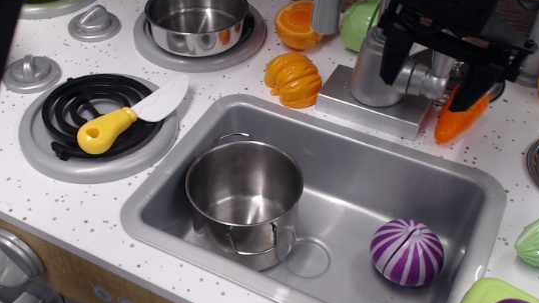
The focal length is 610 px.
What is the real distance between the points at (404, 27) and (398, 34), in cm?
0.6
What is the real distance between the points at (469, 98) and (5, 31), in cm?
36.1
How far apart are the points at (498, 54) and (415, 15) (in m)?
0.063
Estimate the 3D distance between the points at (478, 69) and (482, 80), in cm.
0.9
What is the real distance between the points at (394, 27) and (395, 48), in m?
0.016
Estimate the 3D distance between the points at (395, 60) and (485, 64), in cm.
6.1
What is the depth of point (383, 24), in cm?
43.2
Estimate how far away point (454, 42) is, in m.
0.420
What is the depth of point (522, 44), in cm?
39.9
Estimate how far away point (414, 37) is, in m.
0.422
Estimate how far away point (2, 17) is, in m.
0.143
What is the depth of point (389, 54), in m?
0.435
